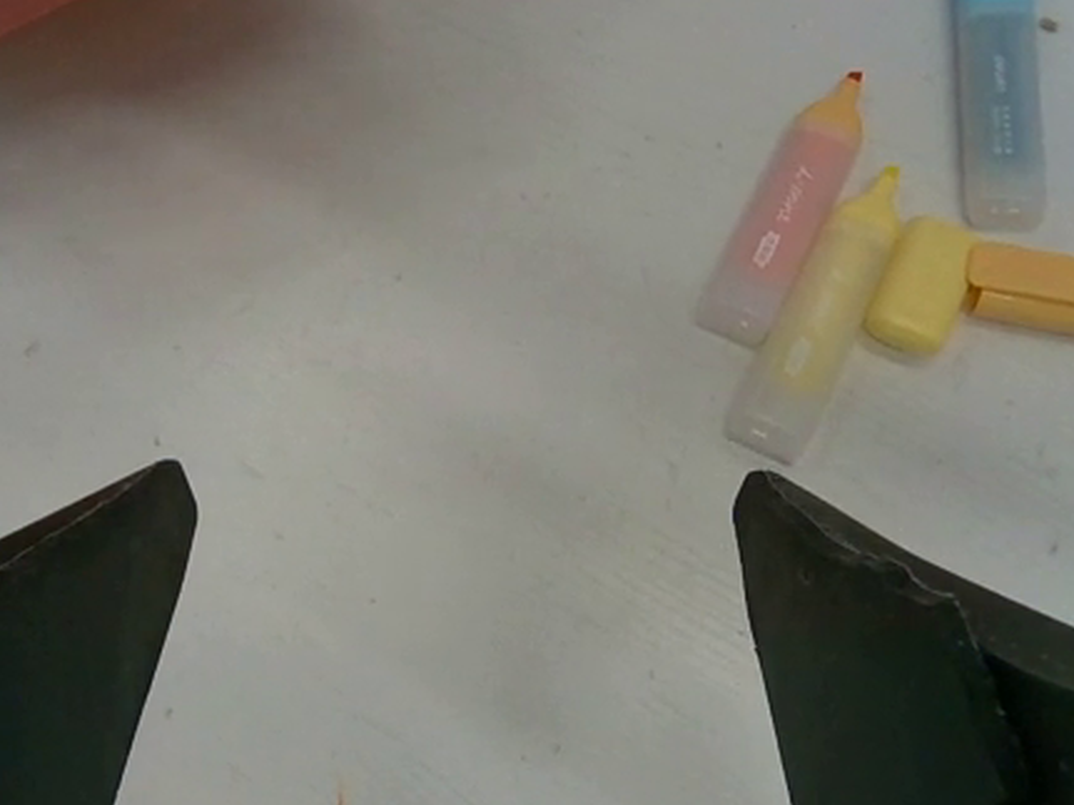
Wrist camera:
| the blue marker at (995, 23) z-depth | 31.7 centimetres |
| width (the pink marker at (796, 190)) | 2.3 centimetres |
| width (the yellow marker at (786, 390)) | 2.2 centimetres |
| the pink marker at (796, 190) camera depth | 31.0 centimetres |
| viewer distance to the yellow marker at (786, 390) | 29.1 centimetres |
